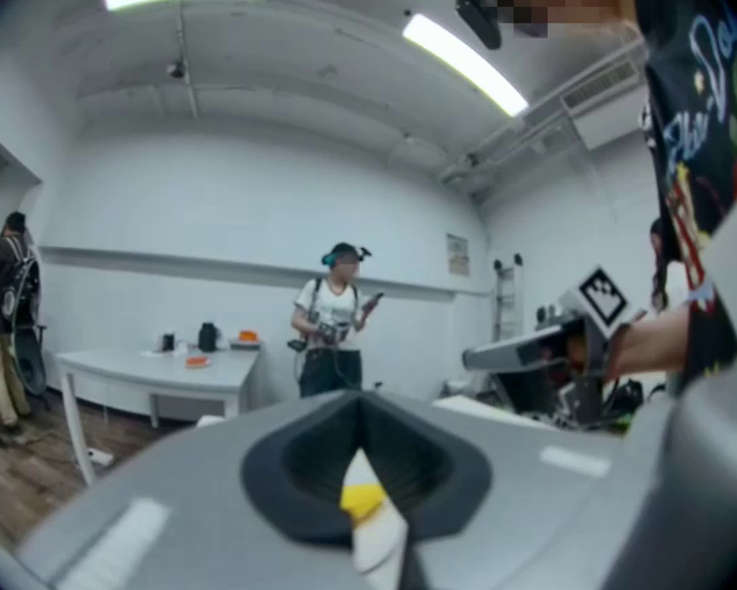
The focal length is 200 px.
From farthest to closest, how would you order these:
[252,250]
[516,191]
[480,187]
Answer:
[480,187], [516,191], [252,250]

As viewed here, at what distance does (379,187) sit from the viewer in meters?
2.179

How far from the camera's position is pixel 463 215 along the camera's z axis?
2787 mm

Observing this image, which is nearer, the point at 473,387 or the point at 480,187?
the point at 473,387

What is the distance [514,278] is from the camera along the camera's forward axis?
7.592ft

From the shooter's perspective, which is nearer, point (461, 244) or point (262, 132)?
point (262, 132)

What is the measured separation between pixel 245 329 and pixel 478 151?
10.983 ft

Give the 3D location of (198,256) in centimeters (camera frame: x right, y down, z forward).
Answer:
(-139.4, -30.8, 136.8)

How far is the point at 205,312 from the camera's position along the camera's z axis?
1441 mm

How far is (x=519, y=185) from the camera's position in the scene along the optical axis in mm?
2337

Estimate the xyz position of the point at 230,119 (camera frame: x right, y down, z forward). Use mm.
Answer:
(-1458, -1885, 1509)

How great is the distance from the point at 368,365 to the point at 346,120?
8.530 feet

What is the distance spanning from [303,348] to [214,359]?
1.890 feet

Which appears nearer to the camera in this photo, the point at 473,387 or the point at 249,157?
the point at 249,157

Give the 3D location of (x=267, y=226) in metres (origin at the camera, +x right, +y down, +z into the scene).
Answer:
(-0.884, -0.600, 1.635)

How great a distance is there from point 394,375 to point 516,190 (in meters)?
2.998

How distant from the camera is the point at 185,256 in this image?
4.334ft

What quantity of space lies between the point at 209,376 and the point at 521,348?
107.4 cm

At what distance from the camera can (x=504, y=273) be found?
101.43 inches

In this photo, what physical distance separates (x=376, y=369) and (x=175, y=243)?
7.209 ft

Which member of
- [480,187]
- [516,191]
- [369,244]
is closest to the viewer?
[369,244]

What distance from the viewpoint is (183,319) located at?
135.4 cm

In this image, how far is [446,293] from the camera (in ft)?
8.247
